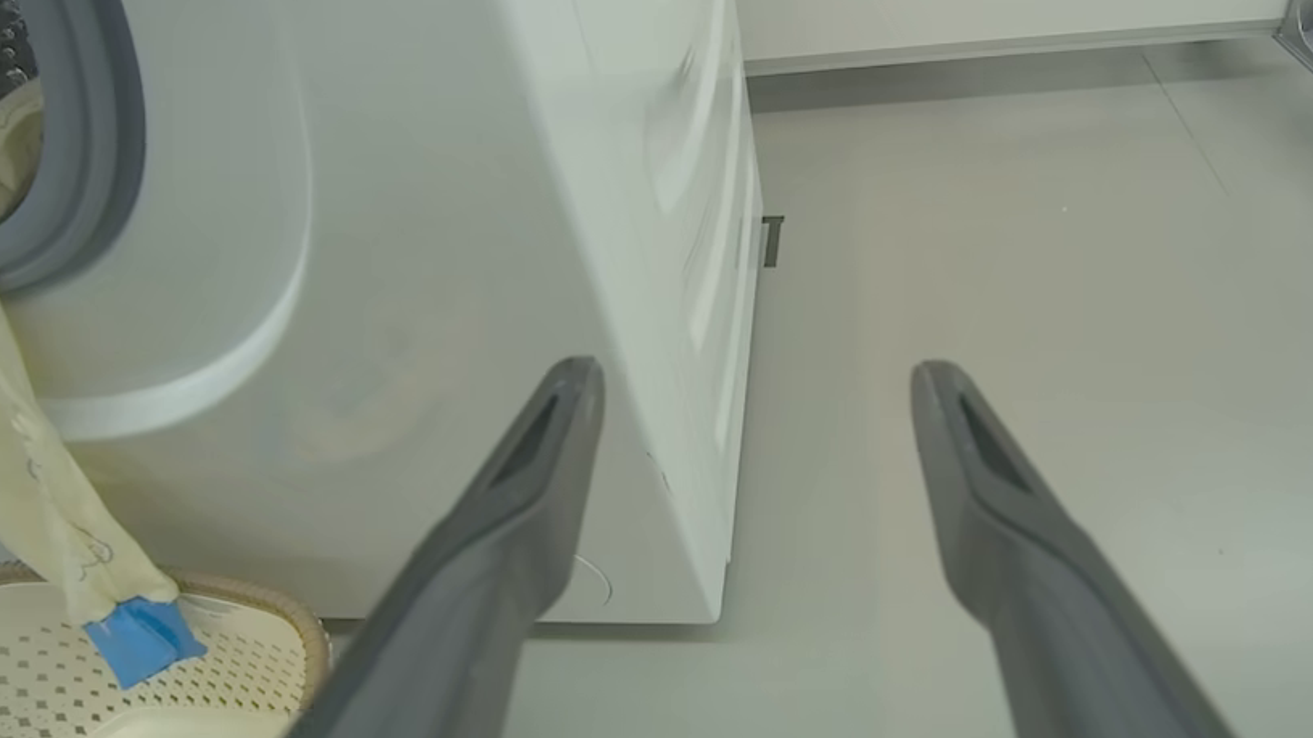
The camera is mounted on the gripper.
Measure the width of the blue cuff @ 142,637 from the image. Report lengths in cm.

~3.9 cm

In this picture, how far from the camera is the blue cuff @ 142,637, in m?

~0.345 m

